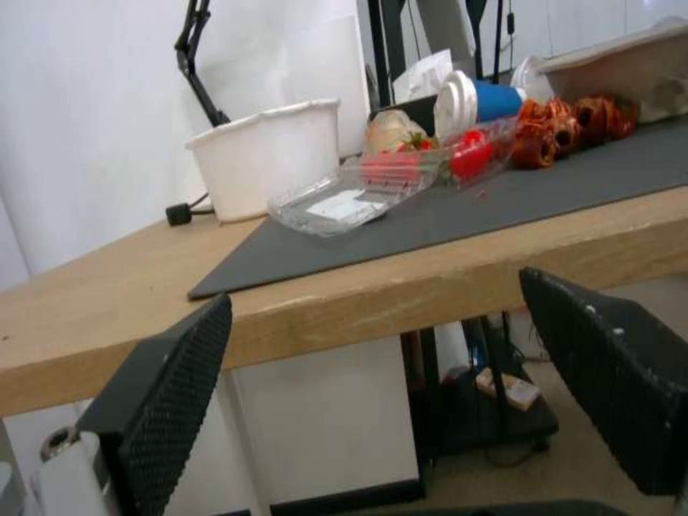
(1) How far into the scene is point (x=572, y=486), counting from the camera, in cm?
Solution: ~94.4 cm
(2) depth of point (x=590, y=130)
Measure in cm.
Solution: ~31.8 cm
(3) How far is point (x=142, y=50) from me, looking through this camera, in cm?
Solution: ~76.3 cm
